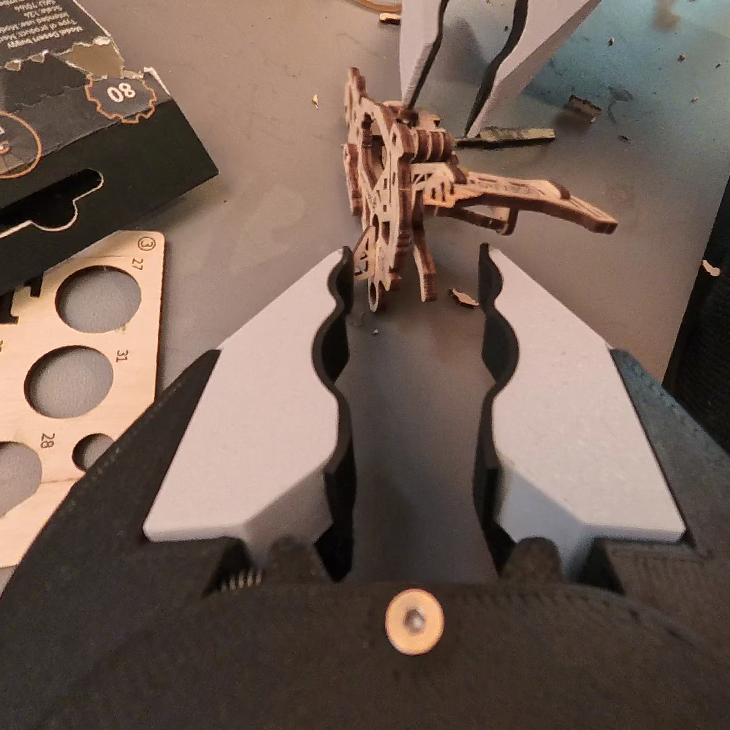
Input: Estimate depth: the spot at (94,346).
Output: Approximately 141 mm
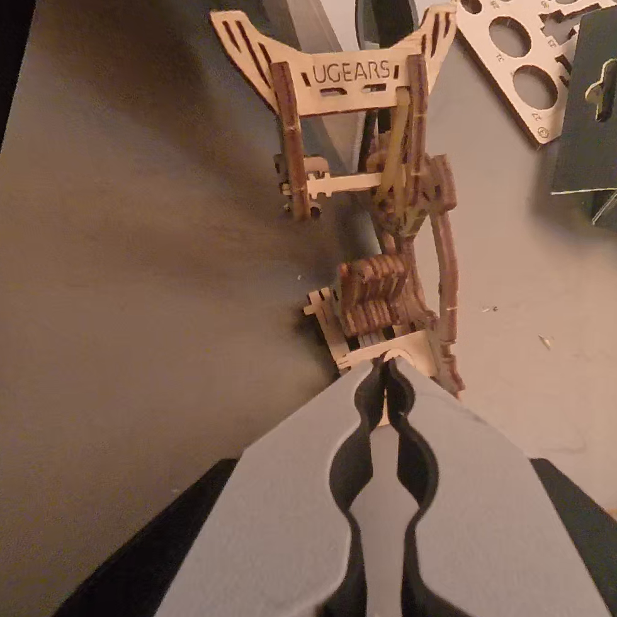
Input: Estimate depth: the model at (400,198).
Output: Approximately 151 mm
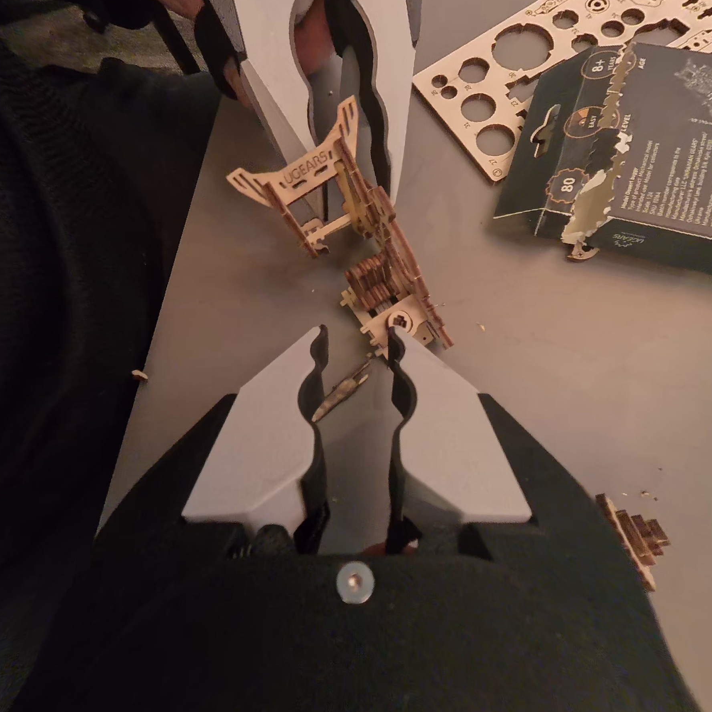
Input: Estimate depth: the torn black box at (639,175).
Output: Approximately 146 mm
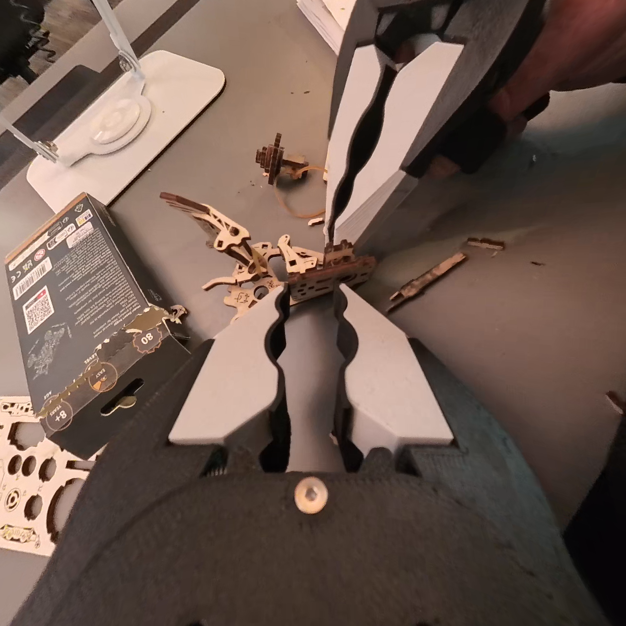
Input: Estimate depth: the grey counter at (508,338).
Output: Approximately 138 mm
